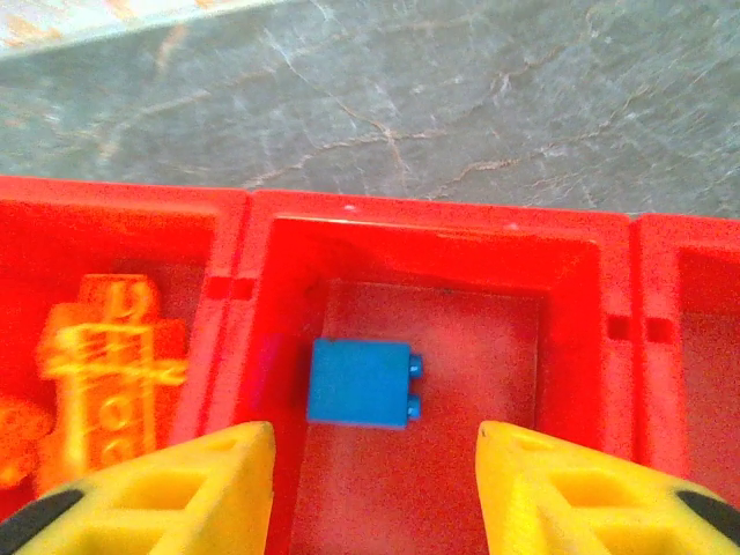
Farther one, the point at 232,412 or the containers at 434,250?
containers at 434,250
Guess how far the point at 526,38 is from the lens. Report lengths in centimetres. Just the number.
24.5
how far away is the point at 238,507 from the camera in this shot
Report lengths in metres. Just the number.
0.070
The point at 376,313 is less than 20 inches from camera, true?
yes
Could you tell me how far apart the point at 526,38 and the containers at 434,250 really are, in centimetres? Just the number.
16.3
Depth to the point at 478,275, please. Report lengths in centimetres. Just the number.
17.9
